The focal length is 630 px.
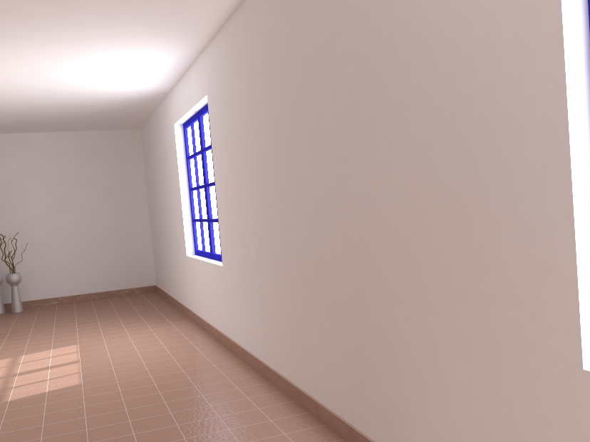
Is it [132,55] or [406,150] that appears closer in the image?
[406,150]

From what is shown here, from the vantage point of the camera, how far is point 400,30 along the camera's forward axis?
2.28 metres

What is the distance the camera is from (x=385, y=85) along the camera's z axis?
2.42 m

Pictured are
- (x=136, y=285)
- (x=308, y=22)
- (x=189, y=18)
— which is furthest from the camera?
(x=136, y=285)

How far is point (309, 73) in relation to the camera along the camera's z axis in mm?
3131

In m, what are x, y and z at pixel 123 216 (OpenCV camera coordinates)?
(-2.59, -0.07, 9.63)

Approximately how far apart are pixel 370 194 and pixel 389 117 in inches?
14.1

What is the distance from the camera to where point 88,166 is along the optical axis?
31.0 feet

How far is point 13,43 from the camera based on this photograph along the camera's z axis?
464cm

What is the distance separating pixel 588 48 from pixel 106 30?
12.0 ft

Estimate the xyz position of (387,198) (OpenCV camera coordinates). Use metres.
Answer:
(0.36, -0.09, 2.48)

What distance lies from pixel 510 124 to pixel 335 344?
1.67 meters

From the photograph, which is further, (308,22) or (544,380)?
(308,22)

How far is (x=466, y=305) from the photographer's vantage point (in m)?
2.04

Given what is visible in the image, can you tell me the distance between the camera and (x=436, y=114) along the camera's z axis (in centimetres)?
211

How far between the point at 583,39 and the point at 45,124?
26.6 ft

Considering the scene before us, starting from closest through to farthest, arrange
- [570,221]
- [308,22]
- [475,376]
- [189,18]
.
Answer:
[570,221]
[475,376]
[308,22]
[189,18]

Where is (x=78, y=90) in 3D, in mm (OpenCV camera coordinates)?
(-2177, -1315, 6451)

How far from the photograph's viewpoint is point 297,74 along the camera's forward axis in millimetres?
3287

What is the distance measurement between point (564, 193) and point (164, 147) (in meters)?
6.58

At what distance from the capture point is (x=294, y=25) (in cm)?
326

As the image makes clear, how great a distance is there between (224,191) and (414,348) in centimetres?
291
